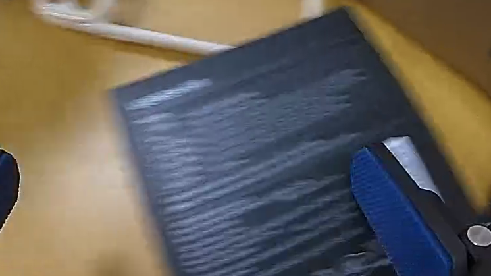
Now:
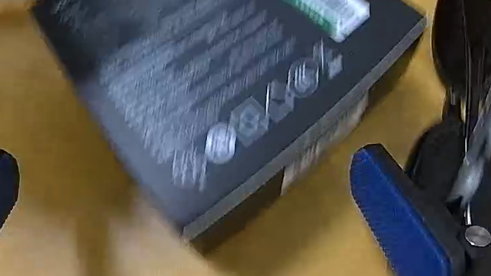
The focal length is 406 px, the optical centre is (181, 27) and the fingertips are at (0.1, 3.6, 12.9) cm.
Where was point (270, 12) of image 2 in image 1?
[348, 195]
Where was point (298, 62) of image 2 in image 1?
[357, 255]
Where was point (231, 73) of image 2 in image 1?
[298, 245]
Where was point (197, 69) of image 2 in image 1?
[267, 230]
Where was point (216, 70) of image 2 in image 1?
[289, 242]
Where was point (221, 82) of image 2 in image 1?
[286, 250]
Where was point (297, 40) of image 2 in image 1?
[363, 231]
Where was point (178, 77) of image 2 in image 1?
[246, 229]
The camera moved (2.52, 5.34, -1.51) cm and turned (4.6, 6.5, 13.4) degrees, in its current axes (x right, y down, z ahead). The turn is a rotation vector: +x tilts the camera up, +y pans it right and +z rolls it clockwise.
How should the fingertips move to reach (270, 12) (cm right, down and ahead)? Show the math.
In image 1: (348, 195)
Lens distortion: too large to triangulate
Depth by eye ≈ 13.3 cm
Right of the camera = (x - centre x) · depth / focal length = (270 - 181) · 13.3 / 406 = 2.9 cm
Down from the camera = (y - centre y) · depth / focal length = (12 - 27) · 13.3 / 406 = -0.5 cm
Offset = (right, down, depth) - fingertips = (2.9, -0.5, 13.3) - (0.1, 3.6, 12.9) = (2.8, -4.1, 0.4) cm
Between the fingers? no
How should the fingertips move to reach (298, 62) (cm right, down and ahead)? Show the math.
In image 1: (357, 255)
Lens distortion: too large to triangulate
Depth by eye ≈ 11.9 cm
Right of the camera = (x - centre x) · depth / focal length = (298 - 181) · 11.9 / 406 = 3.4 cm
Down from the camera = (y - centre y) · depth / focal length = (62 - 27) · 11.9 / 406 = 1.0 cm
Offset = (right, down, depth) - fingertips = (3.4, 1.0, 11.9) - (0.1, 3.6, 12.9) = (3.3, -2.6, -1.0) cm
Between the fingers? no
